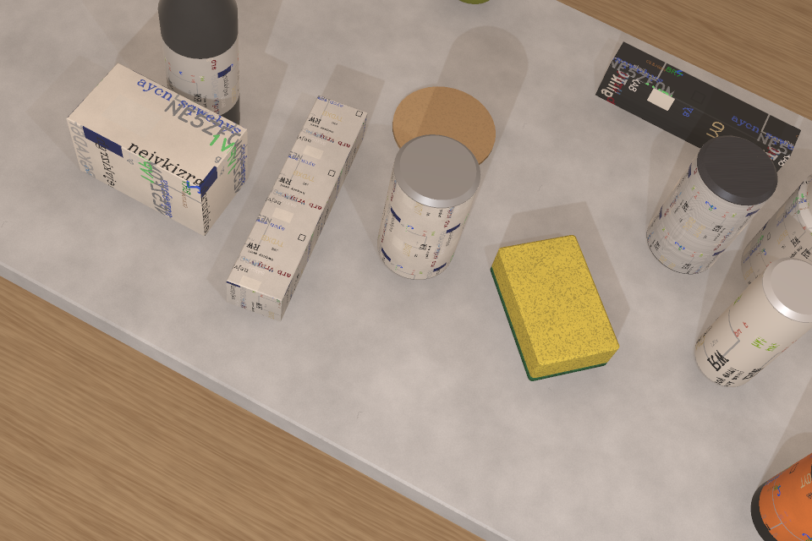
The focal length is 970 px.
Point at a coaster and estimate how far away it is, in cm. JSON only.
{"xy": [445, 119], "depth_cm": 89.6}
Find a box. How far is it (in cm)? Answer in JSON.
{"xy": [296, 210], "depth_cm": 78.7}
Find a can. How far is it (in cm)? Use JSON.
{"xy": [427, 205], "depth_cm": 71.2}
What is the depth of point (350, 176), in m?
0.857
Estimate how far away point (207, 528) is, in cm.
148.9
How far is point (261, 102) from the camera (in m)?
0.882
